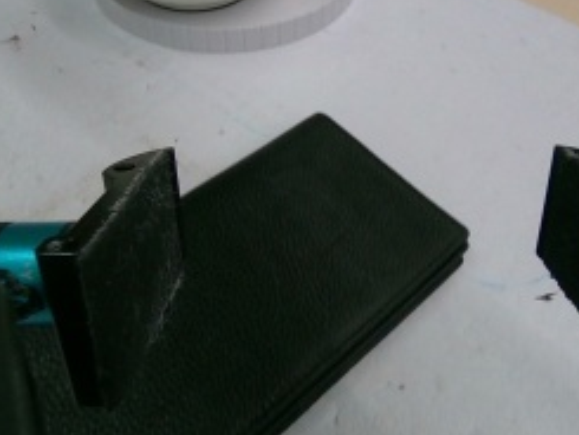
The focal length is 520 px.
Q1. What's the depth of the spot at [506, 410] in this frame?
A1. It's 17.6cm away.

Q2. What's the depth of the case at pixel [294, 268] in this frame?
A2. It's 18.8cm away.

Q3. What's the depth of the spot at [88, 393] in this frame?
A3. It's 7.8cm away.

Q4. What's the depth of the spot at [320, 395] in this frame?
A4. It's 17.5cm away.

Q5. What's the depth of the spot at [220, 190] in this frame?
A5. It's 20.8cm away.

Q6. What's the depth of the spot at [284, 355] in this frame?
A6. It's 17.0cm away.

